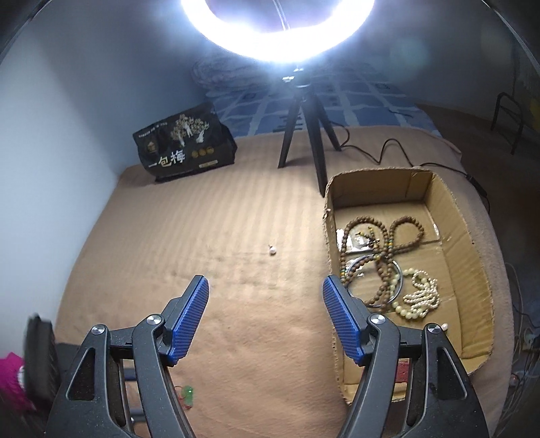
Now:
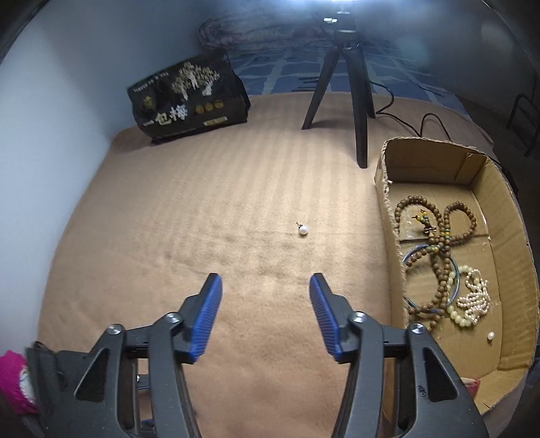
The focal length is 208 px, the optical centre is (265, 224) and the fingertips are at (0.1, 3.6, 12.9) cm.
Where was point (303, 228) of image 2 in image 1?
[272, 249]
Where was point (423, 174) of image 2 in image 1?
[373, 197]
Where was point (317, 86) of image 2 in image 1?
[286, 130]
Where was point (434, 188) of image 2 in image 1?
[385, 207]
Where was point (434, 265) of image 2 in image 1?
[378, 270]
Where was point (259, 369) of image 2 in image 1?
[241, 353]
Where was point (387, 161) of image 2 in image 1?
[336, 192]
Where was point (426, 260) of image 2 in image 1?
[371, 267]
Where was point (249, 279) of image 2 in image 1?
[233, 287]
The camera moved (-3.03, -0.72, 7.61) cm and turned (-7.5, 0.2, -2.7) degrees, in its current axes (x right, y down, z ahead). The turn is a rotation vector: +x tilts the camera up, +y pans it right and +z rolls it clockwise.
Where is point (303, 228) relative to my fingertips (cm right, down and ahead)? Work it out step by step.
In image 1: (272, 249)
Lens distortion: small
With the camera's turn undone = (272, 249) rotated by (7.5, -0.2, 2.7) degrees = (271, 222)
Disparity in x = 271 - 303 = -32 px
Pixels from centre = 271 - 265 = 6 px
Depth = (focal length * move right - pixels from centre * move ahead) / disparity = (208 * (-3.03) - 6 * 7.61) / (-32) = (-630.24 - 45.66) / (-32) = -675.9 / (-32) = 21.1 cm
Right of the camera = (x - centre x) * depth / focal length = (303 - 265) * 21.1 / 208 = 3.9 cm
Down from the camera = (y - centre y) * depth / focal length = (228 - 224) * 21.1 / 208 = 0.4 cm
Offset = (right, down, depth) - fingertips = (3.9, 0.4, 21.1) - (0.1, 3.6, 12.9) = (3.8, -3.2, 8.2) cm
Between the fingers? no
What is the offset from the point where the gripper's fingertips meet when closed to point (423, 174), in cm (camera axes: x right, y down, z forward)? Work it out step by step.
In image 1: (373, 197)
Lens distortion: too large to triangulate
Depth by eye ≈ 18.8 cm
Right of the camera ≈ 18.7 cm
Down from the camera ≈ -5.9 cm
Offset = (right, down, depth) - fingertips = (18.7, -5.9, 18.8) - (0.1, 3.6, 12.9) = (18.6, -9.5, 5.9) cm
Between the fingers? no
